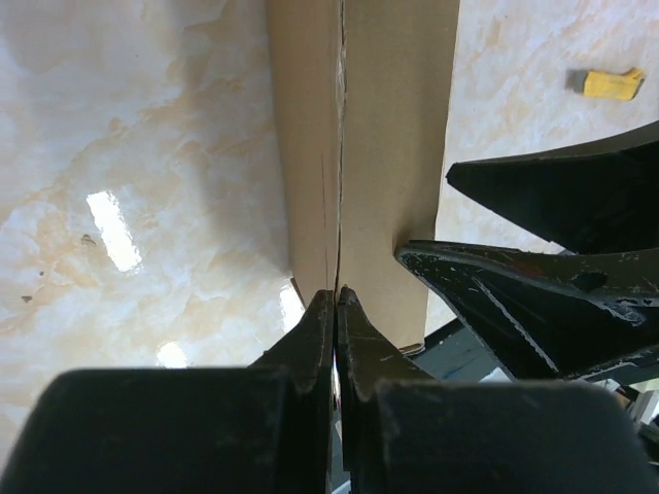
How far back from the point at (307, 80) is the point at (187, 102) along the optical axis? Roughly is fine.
approx. 4 centimeters

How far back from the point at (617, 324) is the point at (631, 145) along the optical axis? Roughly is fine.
approx. 3 centimeters

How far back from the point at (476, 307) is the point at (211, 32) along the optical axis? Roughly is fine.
approx. 3 centimeters

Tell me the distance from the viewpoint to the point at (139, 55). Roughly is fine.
approx. 18 centimeters

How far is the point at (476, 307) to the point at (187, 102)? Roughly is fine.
approx. 17 centimeters

